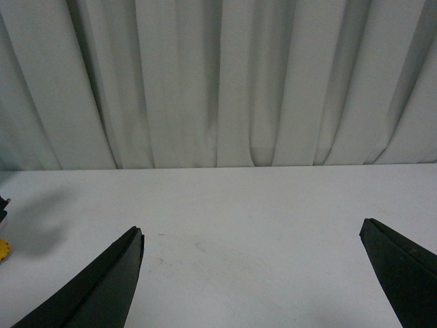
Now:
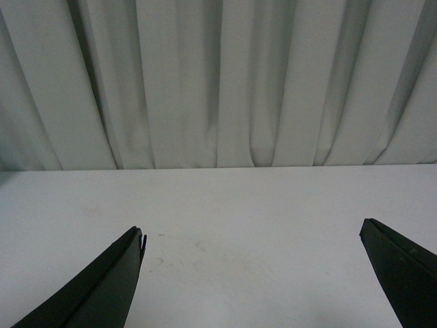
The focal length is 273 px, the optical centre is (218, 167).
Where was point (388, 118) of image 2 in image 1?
[388, 118]
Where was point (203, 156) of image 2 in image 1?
[203, 155]
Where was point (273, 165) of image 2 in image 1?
[273, 164]
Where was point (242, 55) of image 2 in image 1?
[241, 55]
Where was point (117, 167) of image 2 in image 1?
[116, 167]
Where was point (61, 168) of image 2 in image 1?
[61, 168]
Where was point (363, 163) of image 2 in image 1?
[363, 163]
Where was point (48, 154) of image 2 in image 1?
[47, 153]
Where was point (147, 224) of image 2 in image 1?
[147, 224]
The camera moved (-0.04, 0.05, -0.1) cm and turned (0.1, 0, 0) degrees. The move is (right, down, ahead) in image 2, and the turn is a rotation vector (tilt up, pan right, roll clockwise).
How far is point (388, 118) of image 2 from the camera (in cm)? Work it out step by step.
In image 1: (388, 118)
Lens distortion: small
With the camera's turn undone = (388, 118) rotated by (-0.1, 0, 0) degrees = (388, 118)
Disparity in x = 388 − 388 = 0 px, too small to triangulate
Estimated depth ≈ 56.9 cm
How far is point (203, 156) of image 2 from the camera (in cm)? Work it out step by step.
In image 1: (203, 155)
Lens distortion: small
With the camera's turn undone = (203, 155) rotated by (-0.1, 0, 0) degrees = (203, 155)
Disparity in y = 155 − 156 = -1 px, too small to triangulate
Estimated depth ≈ 62.1 cm
